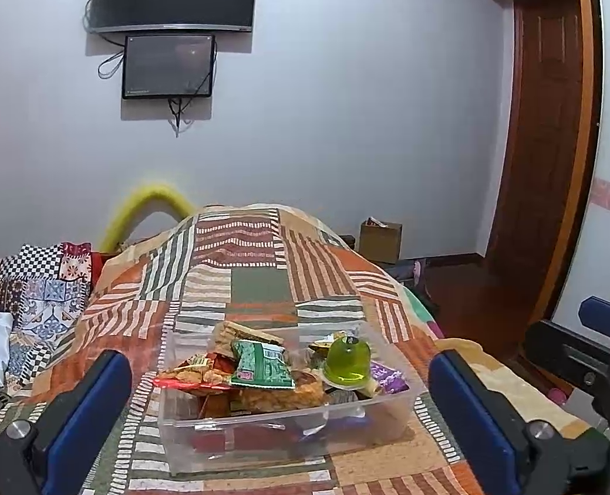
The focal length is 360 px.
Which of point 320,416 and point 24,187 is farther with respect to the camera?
point 24,187

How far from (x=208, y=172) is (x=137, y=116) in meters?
0.436

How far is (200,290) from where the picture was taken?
0.630 m

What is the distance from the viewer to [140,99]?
1400mm

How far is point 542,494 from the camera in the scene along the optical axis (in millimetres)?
45

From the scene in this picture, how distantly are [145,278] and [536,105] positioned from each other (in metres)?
2.317

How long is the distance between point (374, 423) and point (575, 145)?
2068 millimetres

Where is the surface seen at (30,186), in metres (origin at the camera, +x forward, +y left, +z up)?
(1.331, 1.290, 0.295)

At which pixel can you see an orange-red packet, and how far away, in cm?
(186, 376), 31.3 cm

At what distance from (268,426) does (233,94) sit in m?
1.549

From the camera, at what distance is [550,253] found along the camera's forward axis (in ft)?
5.865

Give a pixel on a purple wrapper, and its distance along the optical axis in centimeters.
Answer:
[390,377], 34.1 centimeters

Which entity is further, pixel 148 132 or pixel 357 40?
pixel 357 40

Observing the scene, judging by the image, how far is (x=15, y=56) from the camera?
107.7 cm

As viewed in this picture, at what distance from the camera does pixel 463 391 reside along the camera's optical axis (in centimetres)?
8.5

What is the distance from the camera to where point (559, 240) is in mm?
1191

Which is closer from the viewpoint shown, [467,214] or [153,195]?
[153,195]

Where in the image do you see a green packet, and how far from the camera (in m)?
(259, 363), 0.324 m

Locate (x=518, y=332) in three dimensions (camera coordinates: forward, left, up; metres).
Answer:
(1.691, -1.177, -0.456)

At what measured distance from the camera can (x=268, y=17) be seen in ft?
4.753

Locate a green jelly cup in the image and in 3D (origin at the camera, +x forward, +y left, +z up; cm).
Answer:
[347, 357], at (34.6, -4.3, -10.9)

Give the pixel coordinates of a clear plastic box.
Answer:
[186, 435]
